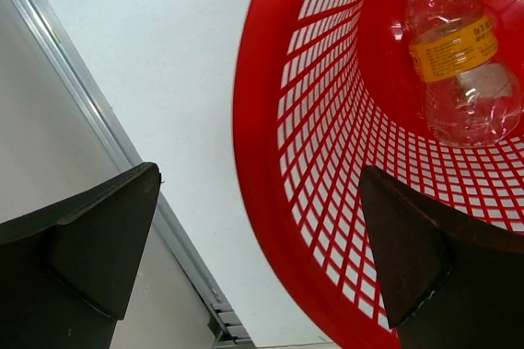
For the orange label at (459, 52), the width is 2.8 centimeters.
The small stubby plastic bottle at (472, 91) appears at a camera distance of 25.9 centimeters.
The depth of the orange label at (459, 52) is 24.3 centimeters.
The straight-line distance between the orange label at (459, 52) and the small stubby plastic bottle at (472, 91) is 3.4 centimeters.
